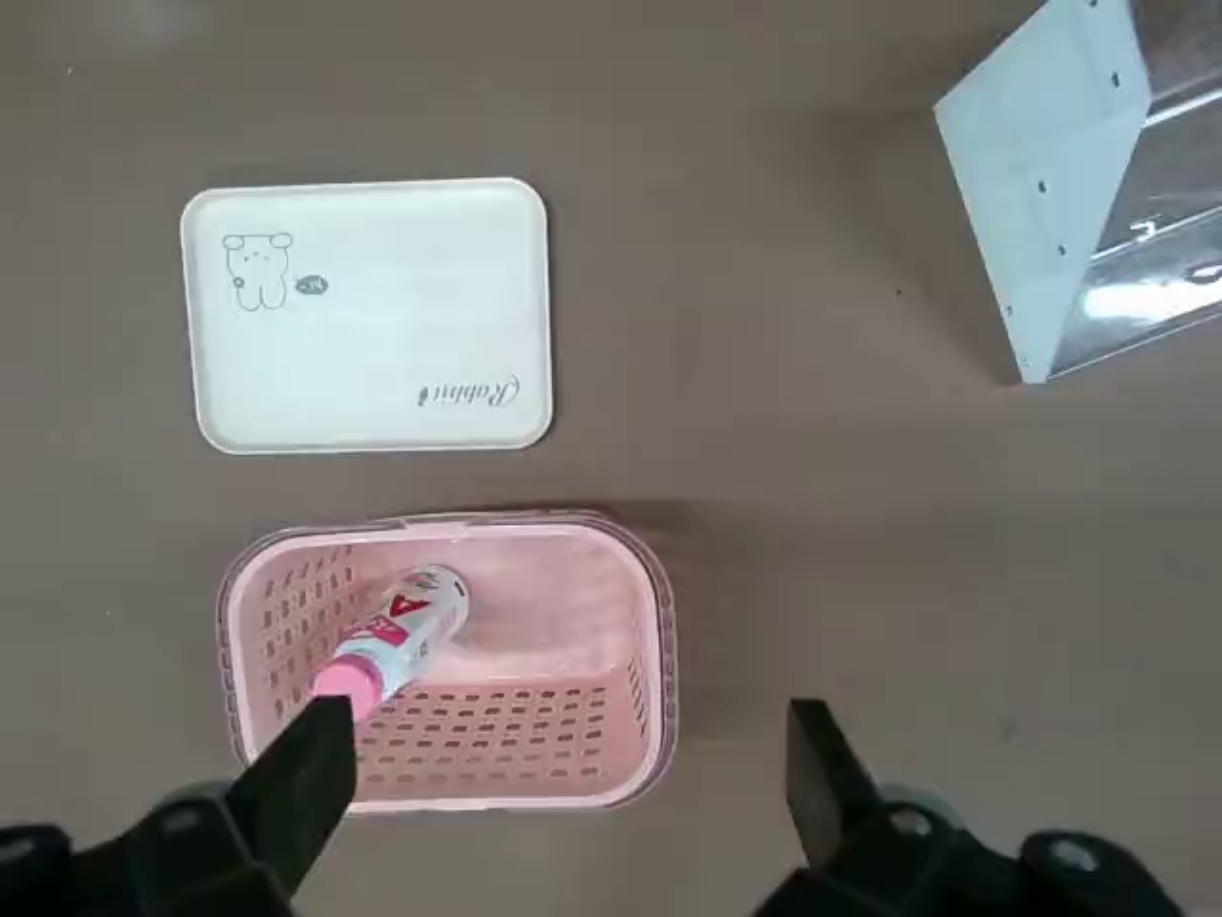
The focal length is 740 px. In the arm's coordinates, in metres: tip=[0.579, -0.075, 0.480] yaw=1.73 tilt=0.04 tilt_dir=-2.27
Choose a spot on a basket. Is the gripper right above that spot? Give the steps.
Basket: at (642, 631)
Going straight down, the gripper lands at: (628, 472)
Error right in the picture ≈ 0.013 m
Error up in the picture ≈ -0.094 m
Picture right, in the arm's axes = (cos(yaw), sin(yaw)) = (cos(1.73), sin(1.73)) = (-0.159, 0.987)
Picture up, in the arm's axes = (-sin(yaw), cos(yaw)) = (-0.987, -0.159)
Move = error right × picture right + error up × picture up = 0.013 × (-0.159, 0.987) + (-0.094) × (-0.987, -0.159) = (0.091, 0.028) m
Target = tip + move = (0.579, -0.075) + (0.091, 0.028) = (0.670, -0.047) m
Distance to move = √(0.091² + 0.028²) = 0.095 m
Lined up (within 0.02 m)? 0.095 ≥ 0.02, so no
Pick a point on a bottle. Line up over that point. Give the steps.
Bottle: at (390, 639)
Going straight down, the gripper lands at: (628, 472)
Error right in the picture ≈ -0.155 m
Error up in the picture ≈ -0.097 m
Picture right, in the arm's axes = (cos(yaw), sin(yaw)) = (cos(1.73), sin(1.73)) = (-0.159, 0.987)
Picture up, in the arm's axes = (-sin(yaw), cos(yaw)) = (-0.987, -0.159)
Move = error right × picture right + error up × picture up = -0.155 × (-0.159, 0.987) + (-0.097) × (-0.987, -0.159) = (0.120, -0.138) m
Target = tip + move = (0.579, -0.075) + (0.120, -0.138) = (0.699, -0.213) m
Distance to move = √(0.120² + (-0.138)²) = 0.183 m
Already lined up (within 0.02 m)? 0.183 ≥ 0.02, so no
